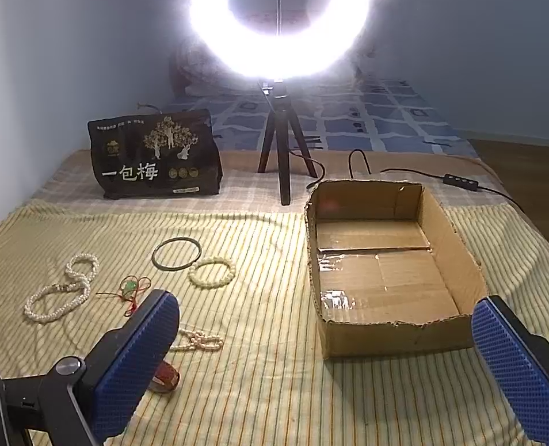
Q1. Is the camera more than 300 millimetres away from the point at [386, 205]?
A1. yes

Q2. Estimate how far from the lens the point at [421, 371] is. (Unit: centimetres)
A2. The point at [421, 371] sits about 30.2 centimetres away.

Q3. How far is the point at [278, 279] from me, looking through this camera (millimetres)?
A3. Estimated at 431 millimetres.

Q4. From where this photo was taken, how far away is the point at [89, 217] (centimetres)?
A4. 54.9 centimetres or so.

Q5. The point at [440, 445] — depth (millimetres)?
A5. The depth is 234 millimetres.

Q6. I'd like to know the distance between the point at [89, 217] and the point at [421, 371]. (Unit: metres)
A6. It's about 0.540 metres.

